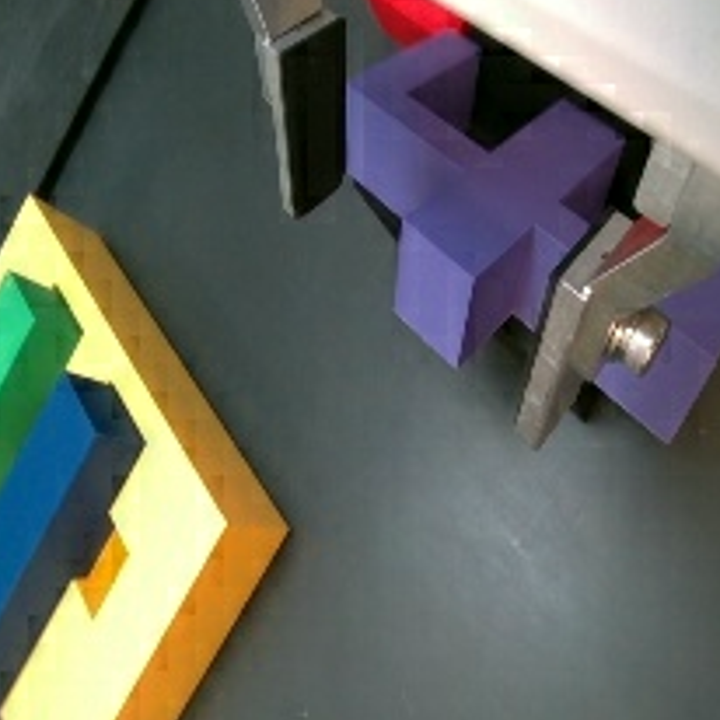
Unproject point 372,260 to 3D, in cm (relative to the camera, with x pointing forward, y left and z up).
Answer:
(29.5, -0.7, 4.0)

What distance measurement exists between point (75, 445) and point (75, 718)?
0.328ft

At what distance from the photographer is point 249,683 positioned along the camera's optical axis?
11.07 inches

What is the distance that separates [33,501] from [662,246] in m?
0.271

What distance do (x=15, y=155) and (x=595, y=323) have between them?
0.448m

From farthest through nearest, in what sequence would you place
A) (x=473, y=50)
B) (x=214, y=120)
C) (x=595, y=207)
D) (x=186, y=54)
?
(x=186, y=54) > (x=214, y=120) > (x=473, y=50) > (x=595, y=207)

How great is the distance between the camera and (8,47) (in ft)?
1.341

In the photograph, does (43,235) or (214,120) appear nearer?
(43,235)

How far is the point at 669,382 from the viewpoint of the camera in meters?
0.166

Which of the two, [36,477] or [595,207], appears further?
[36,477]

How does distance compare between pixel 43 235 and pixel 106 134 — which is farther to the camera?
pixel 106 134

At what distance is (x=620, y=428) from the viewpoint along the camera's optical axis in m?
0.225

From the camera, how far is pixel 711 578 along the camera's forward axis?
0.200 m

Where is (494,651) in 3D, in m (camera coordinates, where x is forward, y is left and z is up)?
(0.231, -0.058, -0.095)

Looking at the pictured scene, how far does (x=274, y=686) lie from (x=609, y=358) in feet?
0.709

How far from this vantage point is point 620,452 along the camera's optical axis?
223mm

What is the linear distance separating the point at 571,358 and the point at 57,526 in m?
0.238

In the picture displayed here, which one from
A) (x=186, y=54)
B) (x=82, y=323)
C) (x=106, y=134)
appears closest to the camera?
(x=82, y=323)

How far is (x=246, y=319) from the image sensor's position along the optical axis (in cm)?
32.7

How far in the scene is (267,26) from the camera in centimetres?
14.7

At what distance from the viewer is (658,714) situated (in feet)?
0.654

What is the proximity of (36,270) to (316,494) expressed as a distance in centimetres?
20.2

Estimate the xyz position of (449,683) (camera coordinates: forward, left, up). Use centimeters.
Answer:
(23.7, -4.0, -10.8)
